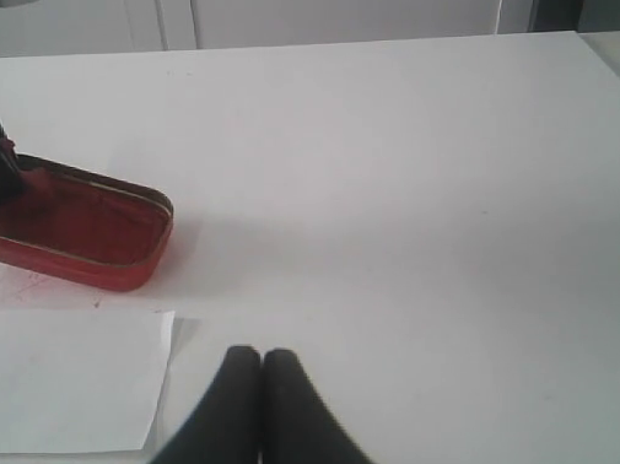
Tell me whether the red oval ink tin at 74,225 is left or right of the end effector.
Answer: left
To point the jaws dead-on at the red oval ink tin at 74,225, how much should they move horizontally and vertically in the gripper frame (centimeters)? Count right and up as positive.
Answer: [-12.0, -6.4]
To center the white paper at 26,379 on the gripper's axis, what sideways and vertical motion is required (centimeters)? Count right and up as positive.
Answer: [-12.8, -12.3]
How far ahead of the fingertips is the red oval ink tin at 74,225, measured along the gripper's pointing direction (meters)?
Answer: 0.276
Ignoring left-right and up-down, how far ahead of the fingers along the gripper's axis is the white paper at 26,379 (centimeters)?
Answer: 18.7
